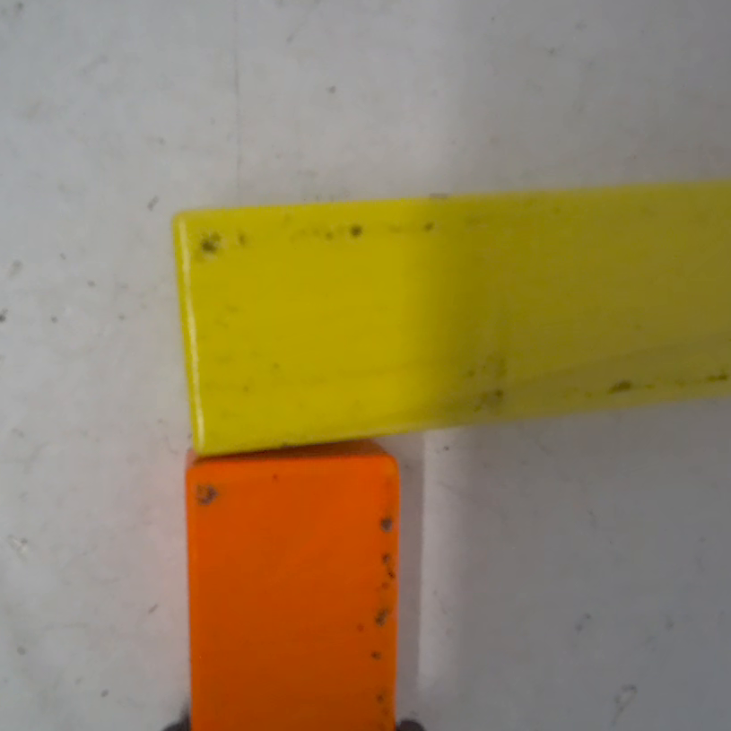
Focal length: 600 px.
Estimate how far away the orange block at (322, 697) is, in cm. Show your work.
Physical size ≈ 2.8 cm
Edge pixels: (191, 697), (395, 697)
Apparent size = 395 - 191 = 204 px
Distance = focal length * physical size / apparent size = 600 * 2.8 / 204 = 8.2 cm
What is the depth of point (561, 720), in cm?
10.7
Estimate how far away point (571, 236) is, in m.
0.080
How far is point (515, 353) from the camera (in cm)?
8.1
